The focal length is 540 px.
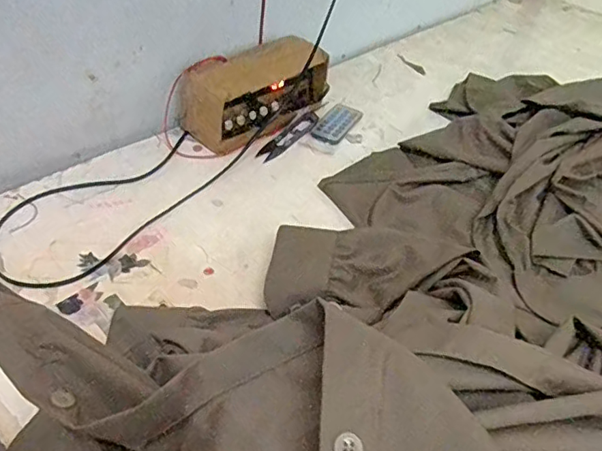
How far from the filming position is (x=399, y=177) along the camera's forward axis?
0.60m

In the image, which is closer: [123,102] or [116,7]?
[116,7]

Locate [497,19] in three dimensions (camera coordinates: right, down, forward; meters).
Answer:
(0.355, -0.374, 1.004)

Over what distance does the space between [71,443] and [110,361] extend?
9.9 centimetres

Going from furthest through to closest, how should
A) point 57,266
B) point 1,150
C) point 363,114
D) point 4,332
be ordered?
point 363,114, point 1,150, point 57,266, point 4,332

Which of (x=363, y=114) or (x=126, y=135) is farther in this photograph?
(x=363, y=114)

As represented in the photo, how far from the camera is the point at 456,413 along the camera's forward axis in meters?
0.27

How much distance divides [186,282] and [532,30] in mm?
819

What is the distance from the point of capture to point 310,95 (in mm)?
682

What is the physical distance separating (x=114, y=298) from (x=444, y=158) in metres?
0.38

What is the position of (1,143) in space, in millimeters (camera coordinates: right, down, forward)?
(-299, -82, 528)

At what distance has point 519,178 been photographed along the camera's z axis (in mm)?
544

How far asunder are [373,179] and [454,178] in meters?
0.09

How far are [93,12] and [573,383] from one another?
508 millimetres

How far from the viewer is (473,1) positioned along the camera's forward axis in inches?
39.98

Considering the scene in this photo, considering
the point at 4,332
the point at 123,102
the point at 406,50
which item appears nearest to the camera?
the point at 4,332

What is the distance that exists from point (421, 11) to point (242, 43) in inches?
15.89

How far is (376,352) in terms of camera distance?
0.860ft

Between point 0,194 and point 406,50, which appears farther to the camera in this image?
point 406,50

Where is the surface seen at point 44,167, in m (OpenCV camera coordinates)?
(-0.273, -0.062, 0.568)

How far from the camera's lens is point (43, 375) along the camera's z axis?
0.27m

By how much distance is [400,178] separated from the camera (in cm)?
60.0

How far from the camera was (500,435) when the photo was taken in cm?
27.5
